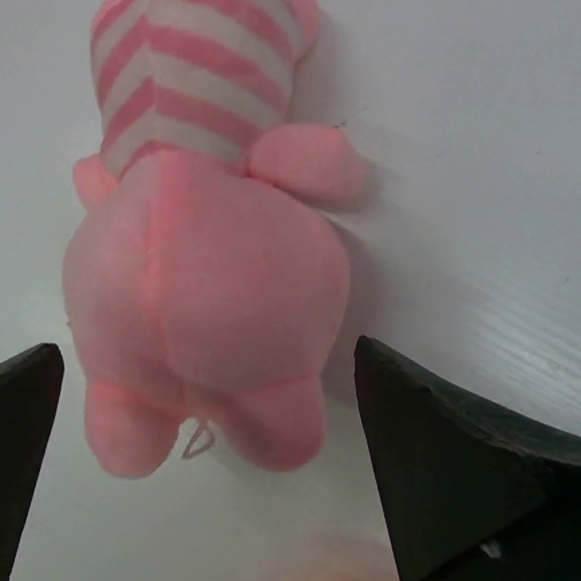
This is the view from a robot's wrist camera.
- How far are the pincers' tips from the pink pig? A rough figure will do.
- Approximately 27 millimetres.
